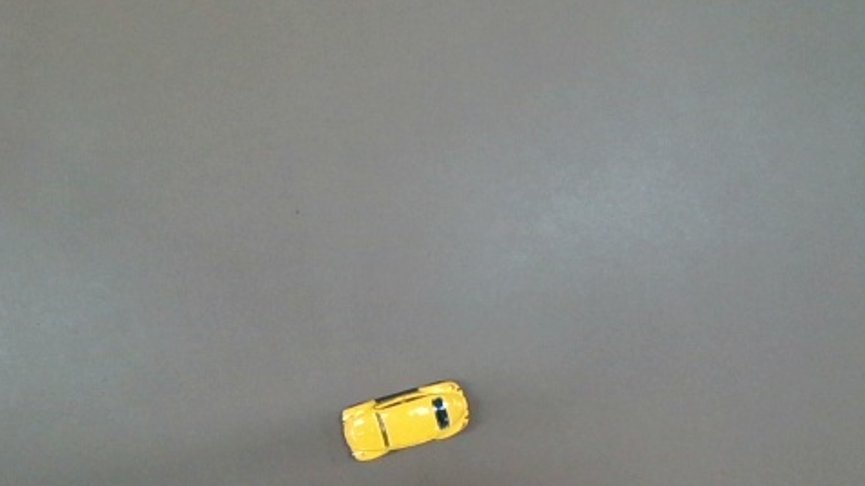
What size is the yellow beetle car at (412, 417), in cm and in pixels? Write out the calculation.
True size ~ 10.2 cm
Edge pixels: (345, 437), (467, 402)
Size in pixels = sqrt((467 - 345)**2 + (437 - 402)**2) = 127 px
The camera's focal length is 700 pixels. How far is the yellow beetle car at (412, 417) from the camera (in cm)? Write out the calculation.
Distance from the camera = focal length * true size / size in pixels = 700 * 10.2 / 127 = 56.2 cm
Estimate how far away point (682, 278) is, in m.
0.591
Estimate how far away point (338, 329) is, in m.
0.602
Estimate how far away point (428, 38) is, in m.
0.585
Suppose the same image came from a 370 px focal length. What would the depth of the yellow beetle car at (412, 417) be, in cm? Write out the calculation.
Distance from the camera = focal length * true size / size in pixels = 370 * 10.2 / 127 = 29.7 cm
